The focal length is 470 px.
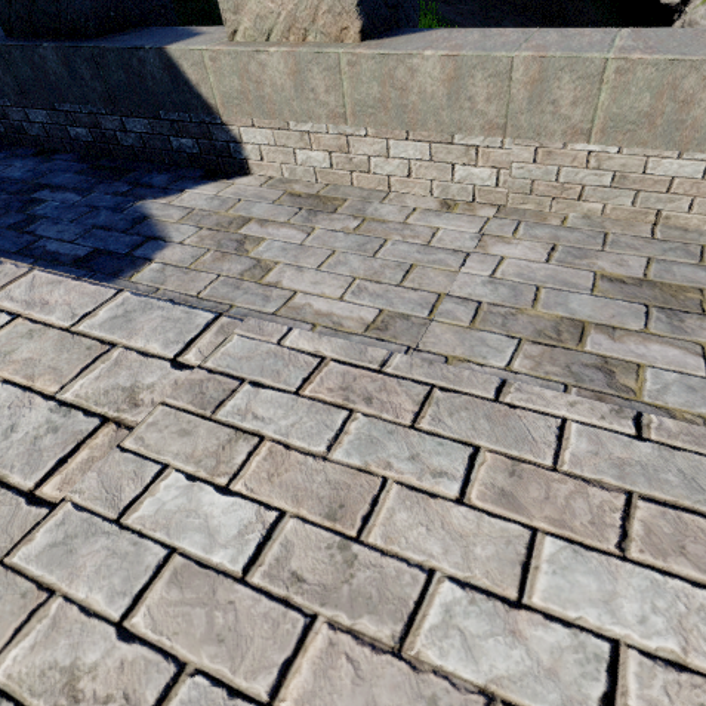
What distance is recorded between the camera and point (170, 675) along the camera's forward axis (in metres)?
0.68

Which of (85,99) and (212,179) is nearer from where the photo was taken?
(212,179)

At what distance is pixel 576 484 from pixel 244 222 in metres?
3.87

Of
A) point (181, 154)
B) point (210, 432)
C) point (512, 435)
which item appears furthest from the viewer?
point (181, 154)

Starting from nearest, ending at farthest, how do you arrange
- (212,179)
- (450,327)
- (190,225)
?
(450,327), (190,225), (212,179)

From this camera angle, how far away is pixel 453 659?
638 mm

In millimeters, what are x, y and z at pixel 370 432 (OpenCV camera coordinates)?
(41, 168, 970)

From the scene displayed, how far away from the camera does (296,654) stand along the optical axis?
2.21 ft

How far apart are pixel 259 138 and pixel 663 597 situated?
190 inches

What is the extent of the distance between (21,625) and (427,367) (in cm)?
86

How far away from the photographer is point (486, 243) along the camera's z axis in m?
3.51

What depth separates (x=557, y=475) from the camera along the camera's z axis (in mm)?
837

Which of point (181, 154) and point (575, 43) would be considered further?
point (181, 154)

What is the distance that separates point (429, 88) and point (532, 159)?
0.93 metres

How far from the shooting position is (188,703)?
65 cm

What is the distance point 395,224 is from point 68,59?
12.6 ft

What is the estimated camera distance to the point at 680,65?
9.37ft

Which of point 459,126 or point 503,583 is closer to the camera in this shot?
point 503,583

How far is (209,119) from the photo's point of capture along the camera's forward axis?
4.80m

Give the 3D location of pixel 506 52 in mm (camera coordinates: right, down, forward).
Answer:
(1075, -2051, 3316)

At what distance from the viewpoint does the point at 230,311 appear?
3177 millimetres

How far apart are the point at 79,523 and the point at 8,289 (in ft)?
3.37

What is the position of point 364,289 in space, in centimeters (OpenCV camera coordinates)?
(10, -42, 321)
